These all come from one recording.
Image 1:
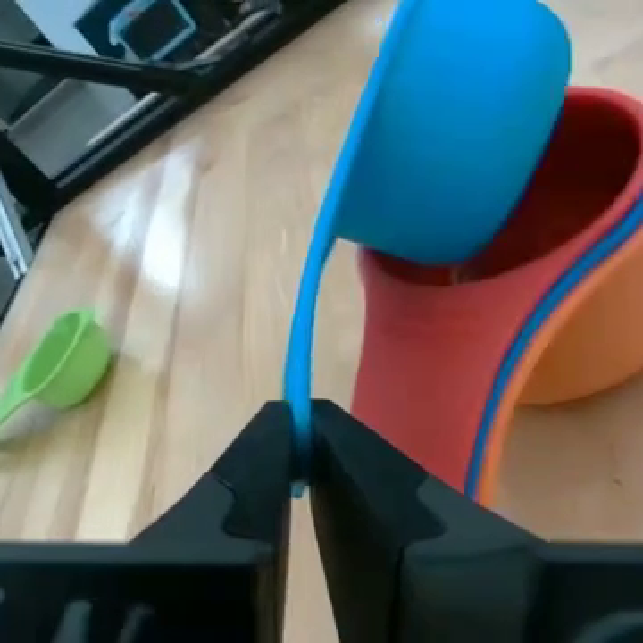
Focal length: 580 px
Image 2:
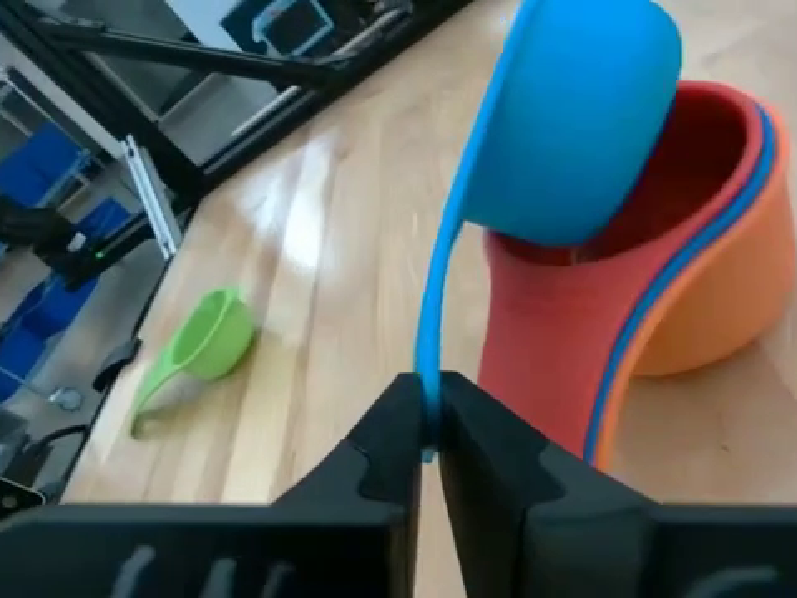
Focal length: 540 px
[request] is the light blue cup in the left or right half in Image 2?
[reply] right
